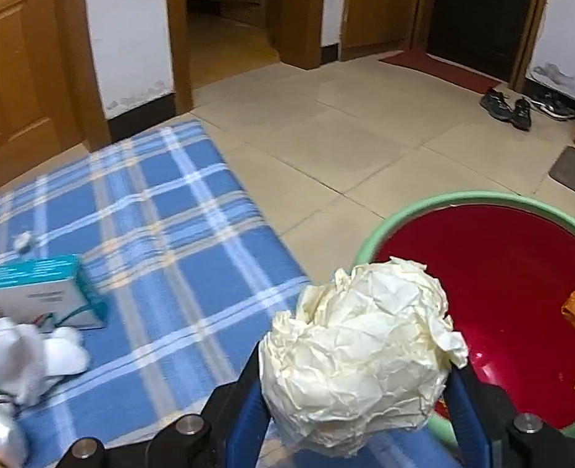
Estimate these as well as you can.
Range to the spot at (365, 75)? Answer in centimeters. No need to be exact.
The spot at (365, 75) sits about 210 cm away.
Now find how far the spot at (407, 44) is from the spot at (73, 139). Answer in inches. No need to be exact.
I'd say 94 in.
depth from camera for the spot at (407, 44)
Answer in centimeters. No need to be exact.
I'd estimate 257 cm.
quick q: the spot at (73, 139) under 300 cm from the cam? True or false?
True
